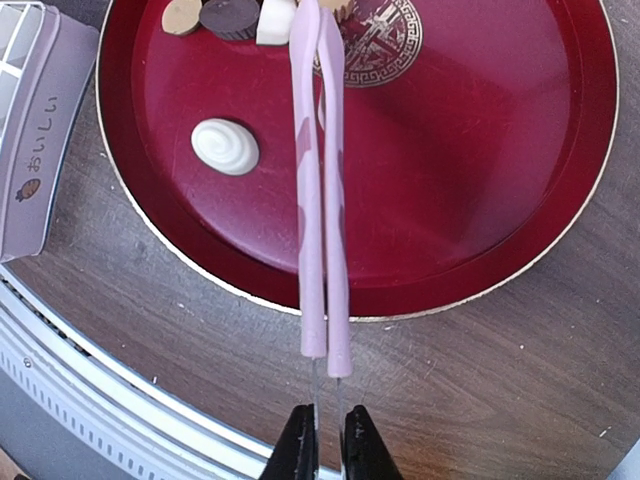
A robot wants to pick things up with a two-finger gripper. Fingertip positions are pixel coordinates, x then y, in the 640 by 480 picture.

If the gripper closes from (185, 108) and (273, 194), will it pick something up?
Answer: Yes

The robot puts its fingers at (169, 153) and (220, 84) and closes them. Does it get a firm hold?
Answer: No

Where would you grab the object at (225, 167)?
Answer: [[204, 182], [255, 109]]

